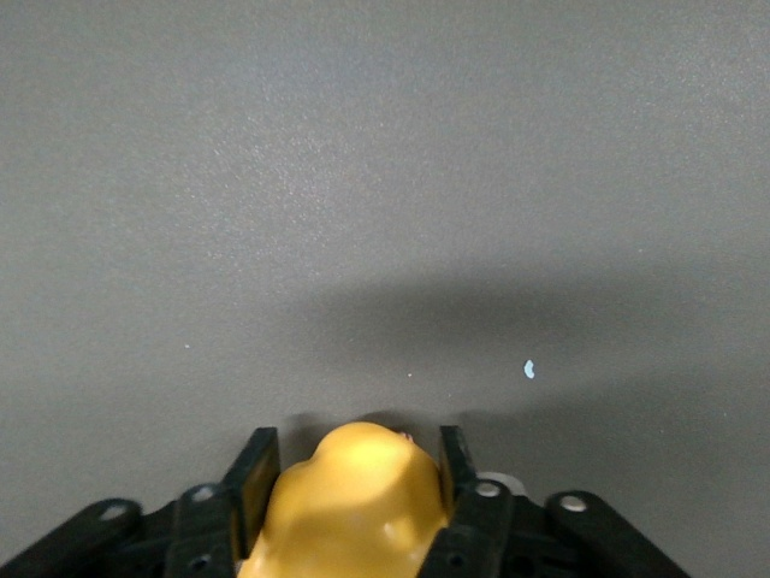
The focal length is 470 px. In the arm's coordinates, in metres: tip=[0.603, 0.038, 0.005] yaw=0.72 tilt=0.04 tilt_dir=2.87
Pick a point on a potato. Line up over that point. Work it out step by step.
Potato: pixel (350, 499)
Spot straight below the gripper: (359, 470)
Offset right in the image ≈ 0.001 m
Offset up in the image ≈ 0.006 m (as if seen from straight overhead; perspective puts the point's pixel below the landing spot)
Image right, in the arm's axes = (cos(yaw), sin(yaw)) = (cos(0.72), sin(0.72)) = (0.752, 0.659)
Image up, in the arm's axes = (-sin(yaw), cos(yaw)) = (-0.659, 0.752)
Move = offset right × image right + offset up × image up = 0.001 × (0.752, 0.659) + 0.006 × (-0.659, 0.752) = (-0.003, 0.005) m
New position = tip + move = (0.603, 0.038) + (-0.003, 0.005) = (0.600, 0.043) m
Length of the move = √((-0.003)² + 0.005²) = 0.006 m
Lined up before moving (within 0.02 m)? 0.006 < 0.02, so yes
